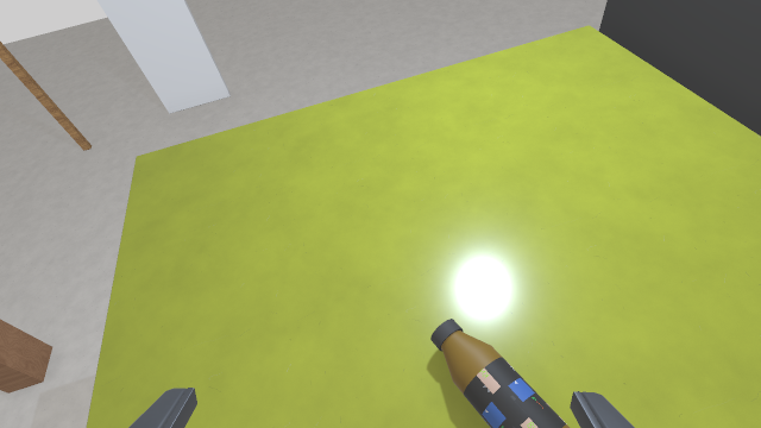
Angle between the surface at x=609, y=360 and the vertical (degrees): 90 degrees
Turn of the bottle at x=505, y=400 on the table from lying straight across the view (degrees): 55 degrees
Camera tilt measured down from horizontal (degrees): 49 degrees
